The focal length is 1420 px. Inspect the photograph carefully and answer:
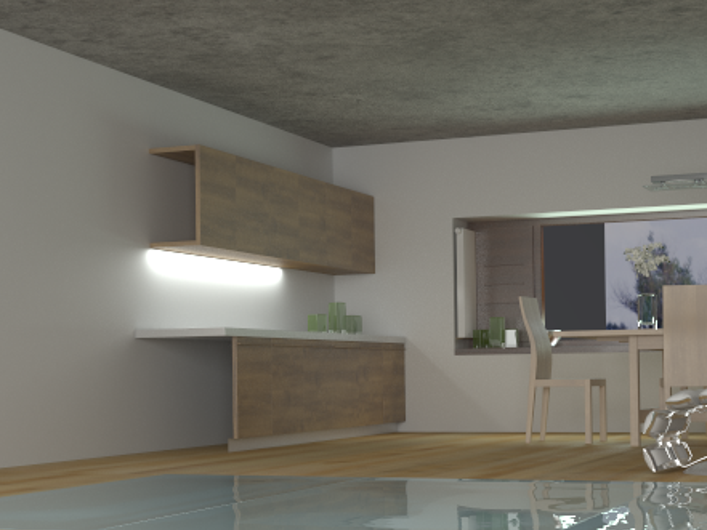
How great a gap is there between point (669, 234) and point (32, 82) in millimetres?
5592

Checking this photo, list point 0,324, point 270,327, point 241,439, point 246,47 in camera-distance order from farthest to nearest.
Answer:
1. point 270,327
2. point 241,439
3. point 246,47
4. point 0,324

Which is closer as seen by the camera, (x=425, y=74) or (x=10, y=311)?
(x=10, y=311)

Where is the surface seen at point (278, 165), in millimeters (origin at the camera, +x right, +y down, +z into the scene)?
(-595, -781, 11325)

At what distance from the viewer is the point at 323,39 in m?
8.39

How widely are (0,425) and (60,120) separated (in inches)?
74.3

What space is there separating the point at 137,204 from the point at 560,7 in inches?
123

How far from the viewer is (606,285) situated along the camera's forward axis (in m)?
11.8

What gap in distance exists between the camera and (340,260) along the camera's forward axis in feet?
37.5

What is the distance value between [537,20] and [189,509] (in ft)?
13.0

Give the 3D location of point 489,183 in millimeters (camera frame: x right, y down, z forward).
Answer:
(1125, -670, 11786)

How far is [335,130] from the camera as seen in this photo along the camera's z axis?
37.7ft

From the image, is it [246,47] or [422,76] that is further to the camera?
[422,76]

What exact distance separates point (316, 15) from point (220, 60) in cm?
124

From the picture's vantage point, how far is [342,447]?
9.50 meters

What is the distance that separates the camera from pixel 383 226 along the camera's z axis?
1213cm

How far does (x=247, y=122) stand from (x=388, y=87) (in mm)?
1496

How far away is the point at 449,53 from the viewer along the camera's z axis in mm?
8792

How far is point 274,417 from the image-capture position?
9602mm

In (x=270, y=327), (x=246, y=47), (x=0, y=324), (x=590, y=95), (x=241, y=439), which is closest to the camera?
(x=0, y=324)

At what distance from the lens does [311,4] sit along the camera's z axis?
24.9 feet

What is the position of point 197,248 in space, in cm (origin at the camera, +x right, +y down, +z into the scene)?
(-104, -10, 956)
